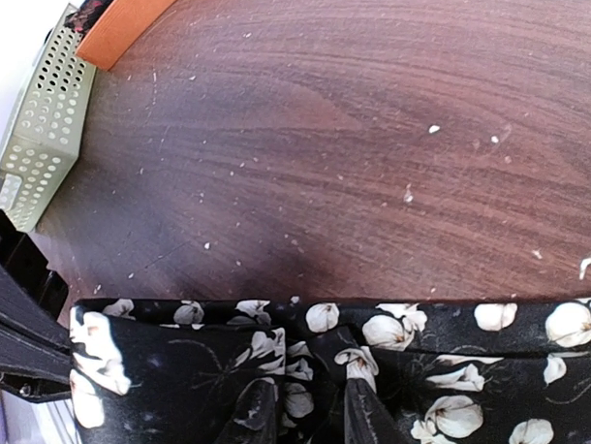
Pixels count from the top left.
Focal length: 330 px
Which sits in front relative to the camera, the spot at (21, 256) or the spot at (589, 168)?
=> spot at (589, 168)
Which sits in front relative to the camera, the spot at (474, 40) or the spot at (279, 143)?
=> spot at (474, 40)
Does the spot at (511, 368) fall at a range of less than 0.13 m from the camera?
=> yes
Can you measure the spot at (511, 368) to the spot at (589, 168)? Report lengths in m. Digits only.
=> 0.065
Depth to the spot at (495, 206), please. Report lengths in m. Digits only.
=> 0.087
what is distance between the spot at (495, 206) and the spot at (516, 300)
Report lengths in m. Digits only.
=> 0.029
